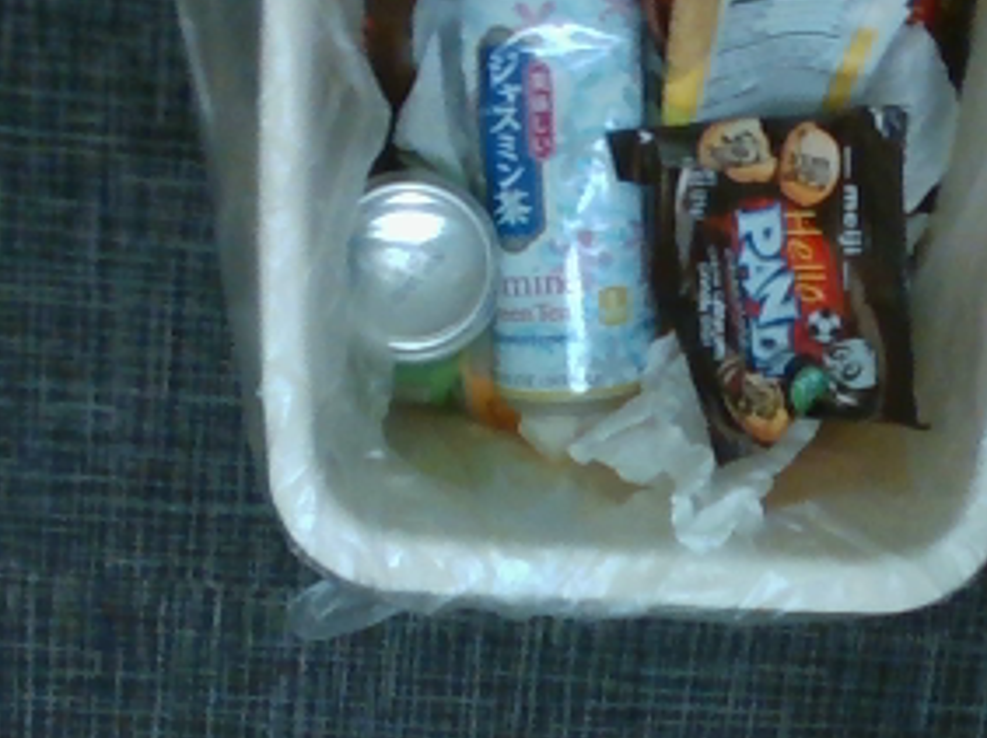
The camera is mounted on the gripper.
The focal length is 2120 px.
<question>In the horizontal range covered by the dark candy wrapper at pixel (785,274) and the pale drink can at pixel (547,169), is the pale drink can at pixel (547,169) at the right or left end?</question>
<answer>left</answer>
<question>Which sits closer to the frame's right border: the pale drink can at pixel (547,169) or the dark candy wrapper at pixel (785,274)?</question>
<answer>the dark candy wrapper</answer>
